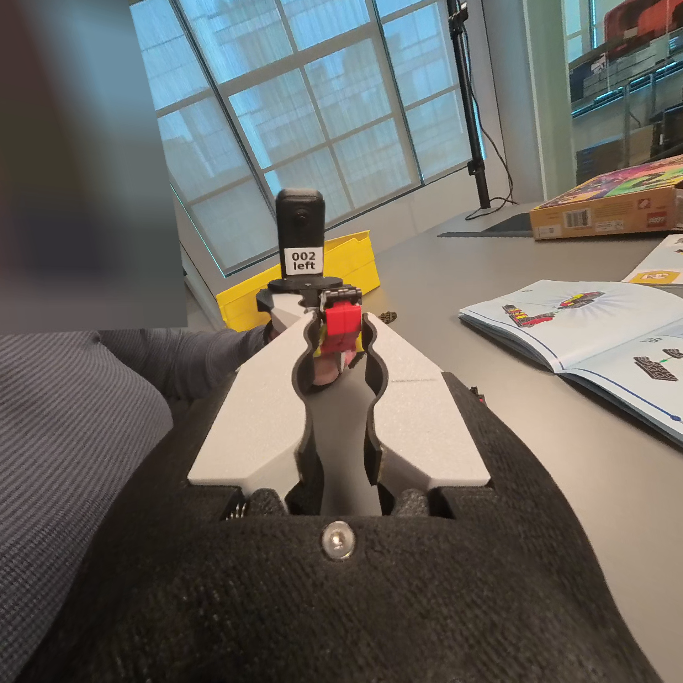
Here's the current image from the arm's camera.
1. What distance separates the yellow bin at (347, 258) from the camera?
Depth: 50.4 centimeters.
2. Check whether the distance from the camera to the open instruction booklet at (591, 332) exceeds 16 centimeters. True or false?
true
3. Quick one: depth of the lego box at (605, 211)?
It's roughly 33.5 centimeters from the lens.
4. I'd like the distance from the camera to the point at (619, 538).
Maybe 11.7 centimeters.
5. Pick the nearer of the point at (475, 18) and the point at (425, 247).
Going with the point at (425, 247).
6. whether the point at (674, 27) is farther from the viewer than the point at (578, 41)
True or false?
false
